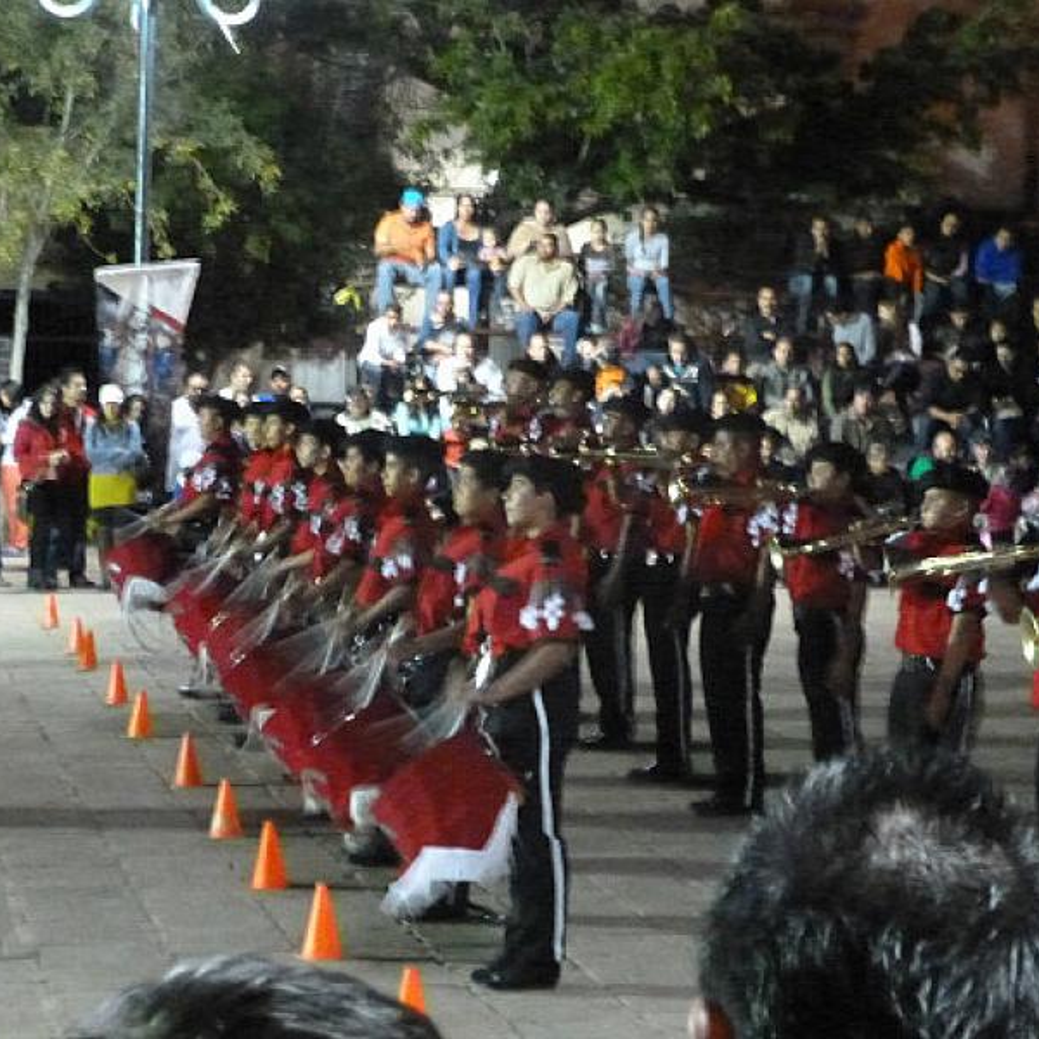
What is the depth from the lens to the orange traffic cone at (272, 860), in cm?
1005.5
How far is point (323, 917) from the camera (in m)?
8.758
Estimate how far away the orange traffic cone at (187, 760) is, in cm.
1251.6
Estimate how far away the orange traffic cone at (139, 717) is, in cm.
1417.2
